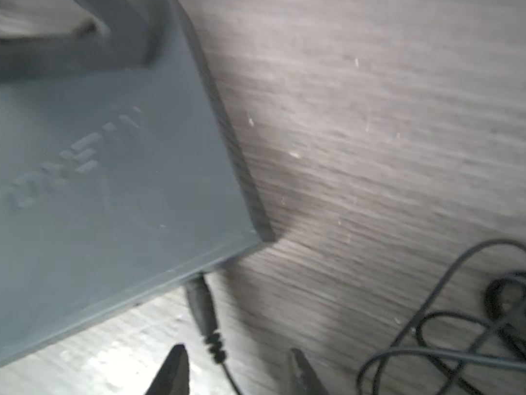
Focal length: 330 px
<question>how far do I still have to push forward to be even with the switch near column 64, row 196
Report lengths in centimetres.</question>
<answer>about 4.6 cm</answer>
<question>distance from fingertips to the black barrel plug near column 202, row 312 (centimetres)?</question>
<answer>about 2.0 cm</answer>
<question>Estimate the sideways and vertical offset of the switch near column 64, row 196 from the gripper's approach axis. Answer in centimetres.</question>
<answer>6.4 cm left, 2.7 cm up</answer>
